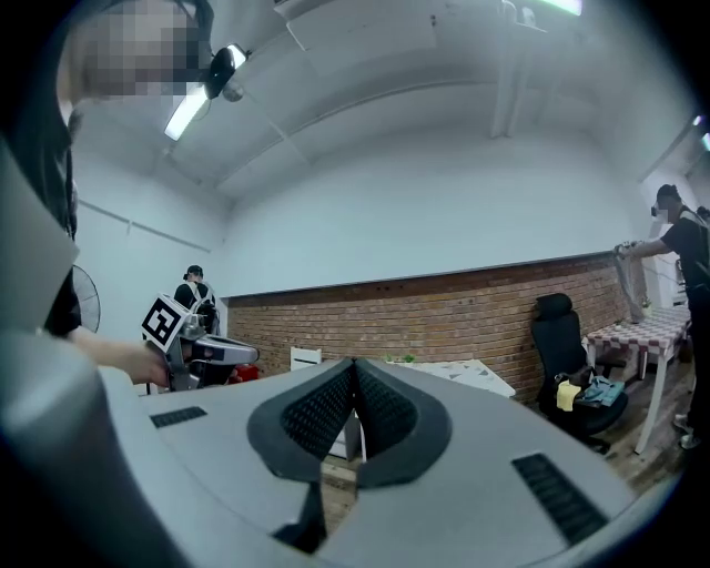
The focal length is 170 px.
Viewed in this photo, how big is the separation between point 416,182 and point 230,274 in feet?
8.573

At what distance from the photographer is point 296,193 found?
6.149ft

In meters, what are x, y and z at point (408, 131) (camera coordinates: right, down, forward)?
(0.597, -1.704, 1.482)

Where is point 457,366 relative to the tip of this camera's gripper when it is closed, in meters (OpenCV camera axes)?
(0.704, 0.534, 0.872)

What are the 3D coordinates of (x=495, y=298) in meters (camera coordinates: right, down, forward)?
(1.069, 0.136, 1.070)

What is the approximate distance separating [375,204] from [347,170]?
0.631 meters

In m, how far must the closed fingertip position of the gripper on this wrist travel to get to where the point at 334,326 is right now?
1.461

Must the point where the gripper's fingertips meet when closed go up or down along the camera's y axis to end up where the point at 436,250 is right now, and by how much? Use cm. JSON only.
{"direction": "up", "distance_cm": 28.8}

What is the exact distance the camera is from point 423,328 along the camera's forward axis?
4.046 feet

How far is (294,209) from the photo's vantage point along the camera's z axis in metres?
1.824

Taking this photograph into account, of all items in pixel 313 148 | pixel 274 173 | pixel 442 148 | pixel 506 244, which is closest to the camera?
pixel 506 244

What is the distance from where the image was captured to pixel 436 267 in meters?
1.158

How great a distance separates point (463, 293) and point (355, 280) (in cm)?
86.3

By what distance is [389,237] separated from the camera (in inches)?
52.48

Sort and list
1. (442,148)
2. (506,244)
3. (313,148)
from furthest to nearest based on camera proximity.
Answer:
(313,148)
(442,148)
(506,244)

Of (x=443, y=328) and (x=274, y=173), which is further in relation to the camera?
(x=274, y=173)

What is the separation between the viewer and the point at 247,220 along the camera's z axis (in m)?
2.185

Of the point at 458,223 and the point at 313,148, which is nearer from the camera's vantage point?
the point at 458,223

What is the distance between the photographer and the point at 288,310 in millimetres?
1739

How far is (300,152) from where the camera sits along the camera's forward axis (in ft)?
5.772

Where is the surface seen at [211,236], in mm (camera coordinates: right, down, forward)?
(-2319, -714, 2151)

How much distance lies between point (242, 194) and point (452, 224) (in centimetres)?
317.0

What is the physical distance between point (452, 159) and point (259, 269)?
7.830ft

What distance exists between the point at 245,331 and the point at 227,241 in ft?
4.936

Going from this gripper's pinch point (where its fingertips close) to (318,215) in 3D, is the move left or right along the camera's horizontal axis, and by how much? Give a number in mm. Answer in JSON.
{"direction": "left", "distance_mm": 380}

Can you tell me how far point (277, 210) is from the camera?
6.383 ft
